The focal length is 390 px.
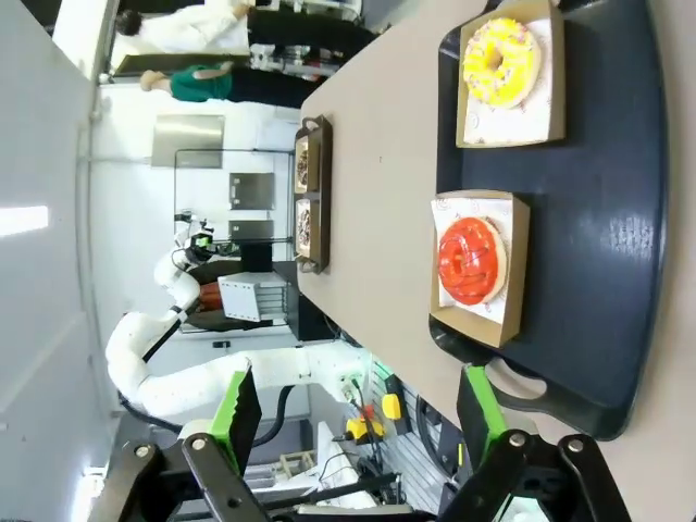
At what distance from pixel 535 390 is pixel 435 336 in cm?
15.7

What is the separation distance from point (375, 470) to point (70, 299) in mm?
3558

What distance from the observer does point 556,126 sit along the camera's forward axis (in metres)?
0.288

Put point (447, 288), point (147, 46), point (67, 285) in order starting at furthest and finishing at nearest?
1. point (147, 46)
2. point (67, 285)
3. point (447, 288)

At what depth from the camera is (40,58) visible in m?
2.090

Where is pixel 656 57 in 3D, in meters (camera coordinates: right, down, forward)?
(0.225, -0.156, 0.194)

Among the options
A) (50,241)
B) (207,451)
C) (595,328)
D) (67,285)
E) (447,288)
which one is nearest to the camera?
(207,451)

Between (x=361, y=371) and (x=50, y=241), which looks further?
(x=50, y=241)

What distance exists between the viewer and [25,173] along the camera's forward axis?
7.277ft

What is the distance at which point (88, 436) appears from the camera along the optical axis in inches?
125.33

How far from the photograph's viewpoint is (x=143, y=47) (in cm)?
379.3

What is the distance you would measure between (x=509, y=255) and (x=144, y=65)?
196.97 inches

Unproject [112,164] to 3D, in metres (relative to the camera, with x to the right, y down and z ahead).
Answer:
(-2.583, -1.150, 3.667)

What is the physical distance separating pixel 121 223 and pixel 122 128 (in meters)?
1.055

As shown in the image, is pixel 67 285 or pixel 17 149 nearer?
pixel 17 149

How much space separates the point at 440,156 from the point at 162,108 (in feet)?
14.070

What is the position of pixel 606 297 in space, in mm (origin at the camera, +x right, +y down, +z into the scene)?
(208, 22, 273)

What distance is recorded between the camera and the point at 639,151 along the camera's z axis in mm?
233

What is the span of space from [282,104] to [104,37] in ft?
8.922

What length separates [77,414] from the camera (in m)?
3.034

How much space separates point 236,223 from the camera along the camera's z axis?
416.9 cm

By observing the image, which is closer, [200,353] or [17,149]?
[17,149]

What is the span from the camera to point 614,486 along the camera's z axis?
0.224 ft
